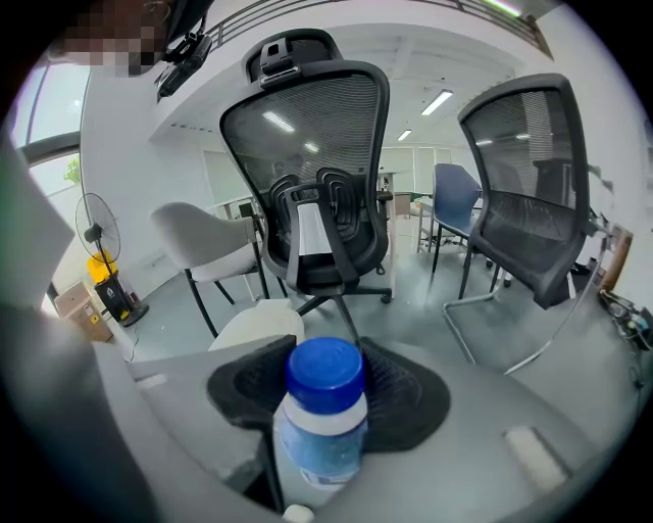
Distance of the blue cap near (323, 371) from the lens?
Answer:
approx. 7.8 centimetres
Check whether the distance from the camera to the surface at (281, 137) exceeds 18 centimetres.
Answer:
yes
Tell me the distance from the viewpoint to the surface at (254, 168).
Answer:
approx. 42.5 centimetres
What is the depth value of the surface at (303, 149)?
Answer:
approx. 39.0 centimetres
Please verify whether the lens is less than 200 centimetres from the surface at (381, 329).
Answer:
yes
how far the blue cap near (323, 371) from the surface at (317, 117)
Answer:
approx. 50.8 centimetres
